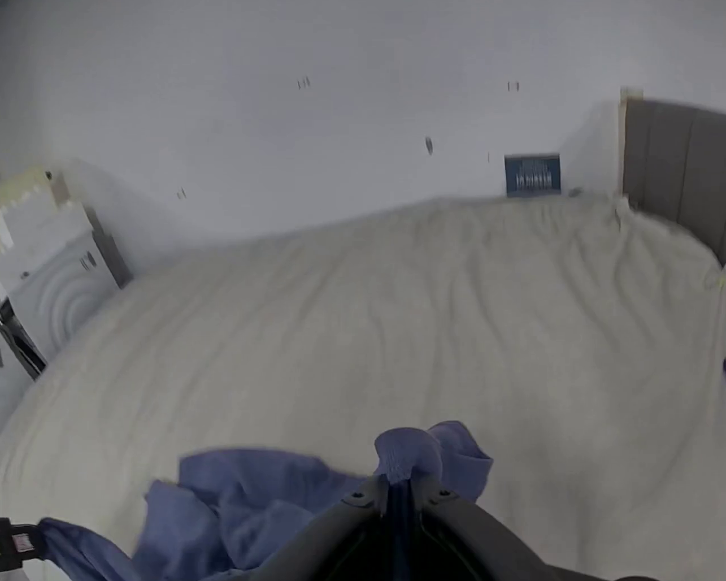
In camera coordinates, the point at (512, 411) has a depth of 29.9 cm.
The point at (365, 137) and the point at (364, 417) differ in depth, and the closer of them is the point at (364, 417).
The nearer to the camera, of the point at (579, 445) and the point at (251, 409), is the point at (579, 445).
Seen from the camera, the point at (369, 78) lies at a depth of 85.4 cm.
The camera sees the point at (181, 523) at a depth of 24.4 cm.
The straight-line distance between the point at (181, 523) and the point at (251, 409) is 18.6 cm.
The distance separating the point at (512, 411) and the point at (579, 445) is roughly 8.3 cm.
